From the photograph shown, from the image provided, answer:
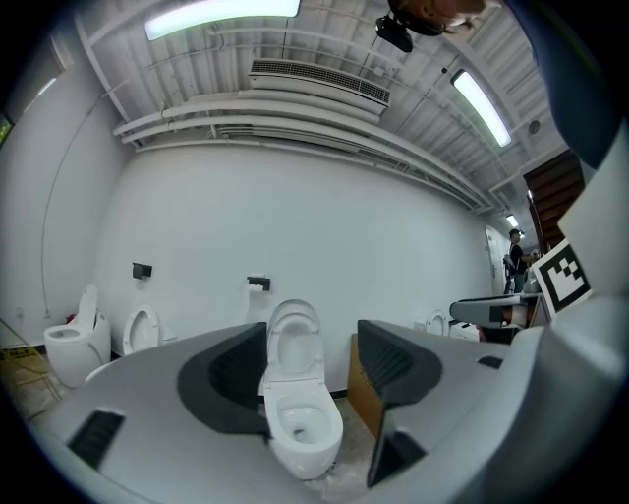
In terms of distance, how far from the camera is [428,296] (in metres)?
1.489

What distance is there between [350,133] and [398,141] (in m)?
0.521

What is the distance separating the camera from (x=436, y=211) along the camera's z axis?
73.46 inches

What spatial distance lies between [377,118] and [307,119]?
68.1 centimetres

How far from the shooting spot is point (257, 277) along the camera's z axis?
105.3 centimetres

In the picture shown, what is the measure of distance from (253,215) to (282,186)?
0.406 m

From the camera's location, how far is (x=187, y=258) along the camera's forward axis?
3.373ft

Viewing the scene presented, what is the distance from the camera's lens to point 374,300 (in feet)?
4.335

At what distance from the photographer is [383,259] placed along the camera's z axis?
143.9cm

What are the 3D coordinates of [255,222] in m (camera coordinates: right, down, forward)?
(-0.517, -0.255, 1.227)

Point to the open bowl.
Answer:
[301,433]

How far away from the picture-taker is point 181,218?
42.34 inches

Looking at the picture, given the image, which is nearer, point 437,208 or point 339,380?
point 339,380

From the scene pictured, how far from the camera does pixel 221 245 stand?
1.121 metres

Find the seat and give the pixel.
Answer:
[292, 335]

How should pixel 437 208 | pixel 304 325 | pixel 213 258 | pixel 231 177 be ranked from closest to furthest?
pixel 304 325, pixel 213 258, pixel 231 177, pixel 437 208

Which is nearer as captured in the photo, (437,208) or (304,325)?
(304,325)

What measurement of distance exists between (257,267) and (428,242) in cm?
203.7

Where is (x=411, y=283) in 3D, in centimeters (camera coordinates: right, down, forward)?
(106.6, 34.9, 146.2)
